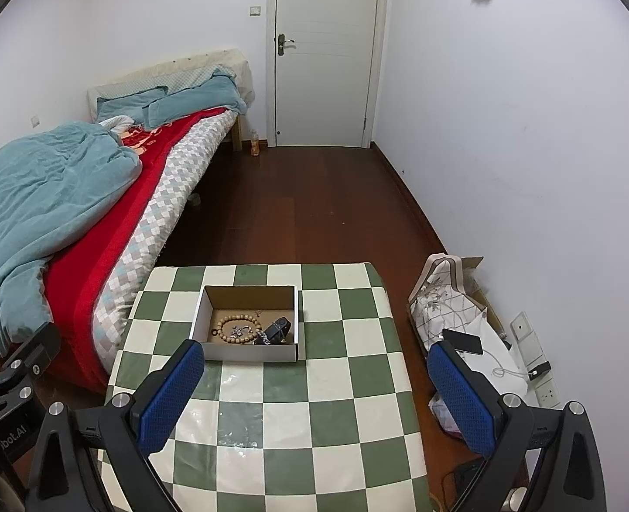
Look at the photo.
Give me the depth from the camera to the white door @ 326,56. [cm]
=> 176.4
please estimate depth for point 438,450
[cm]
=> 66.4
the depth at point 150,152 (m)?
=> 1.067
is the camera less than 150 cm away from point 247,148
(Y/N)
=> N
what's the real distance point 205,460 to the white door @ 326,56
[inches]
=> 96.8
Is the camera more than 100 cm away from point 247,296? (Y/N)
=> N
